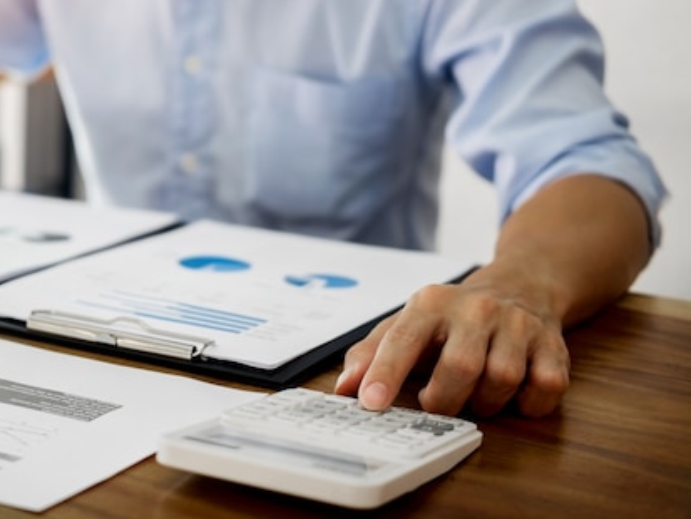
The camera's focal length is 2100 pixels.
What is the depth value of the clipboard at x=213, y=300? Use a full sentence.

Looking through the camera, the clipboard at x=213, y=300 is about 52.6 in away.

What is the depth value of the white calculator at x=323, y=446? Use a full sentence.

Looking through the camera, the white calculator at x=323, y=446 is about 41.7 in away.

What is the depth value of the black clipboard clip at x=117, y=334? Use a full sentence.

Looking through the camera, the black clipboard clip at x=117, y=334 is about 49.3 in away.

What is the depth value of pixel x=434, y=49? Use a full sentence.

Looking through the camera, pixel x=434, y=49 is about 70.2 in away.

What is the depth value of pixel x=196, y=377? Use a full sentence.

Looking through the camera, pixel x=196, y=377 is about 47.6 in away.

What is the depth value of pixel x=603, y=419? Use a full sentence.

Looking through the camera, pixel x=603, y=419 is about 46.2 in away.

